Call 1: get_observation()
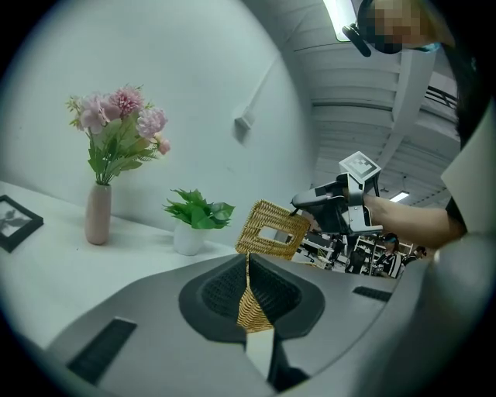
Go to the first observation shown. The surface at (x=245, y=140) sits 0.613 m from the camera.
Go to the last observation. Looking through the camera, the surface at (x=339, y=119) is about 1.275 m away.
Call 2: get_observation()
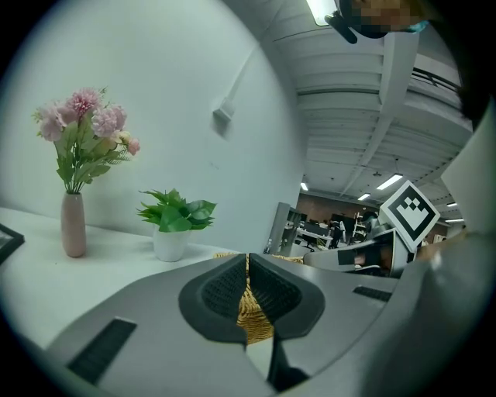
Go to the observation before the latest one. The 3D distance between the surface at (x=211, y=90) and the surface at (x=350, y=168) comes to 0.569 m.
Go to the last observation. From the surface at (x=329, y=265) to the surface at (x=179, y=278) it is 0.169 m.
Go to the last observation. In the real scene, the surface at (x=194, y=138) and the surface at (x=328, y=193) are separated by 5.999 m, point to point.
